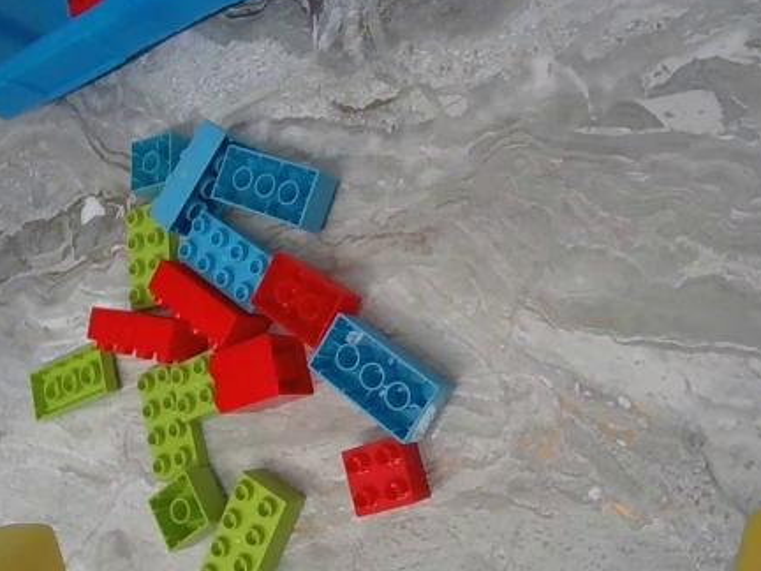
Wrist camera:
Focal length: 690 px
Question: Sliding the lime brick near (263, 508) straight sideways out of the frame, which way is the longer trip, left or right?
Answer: right

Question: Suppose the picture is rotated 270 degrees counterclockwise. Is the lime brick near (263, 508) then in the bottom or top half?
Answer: top

